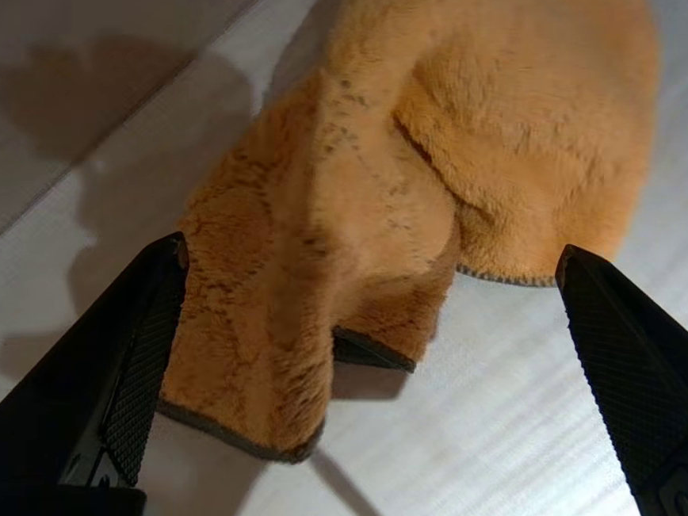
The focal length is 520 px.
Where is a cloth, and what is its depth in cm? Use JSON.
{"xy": [420, 166], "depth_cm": 15.4}
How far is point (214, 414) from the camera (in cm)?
15.4
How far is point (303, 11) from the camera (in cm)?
18.6
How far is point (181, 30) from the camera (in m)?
0.170
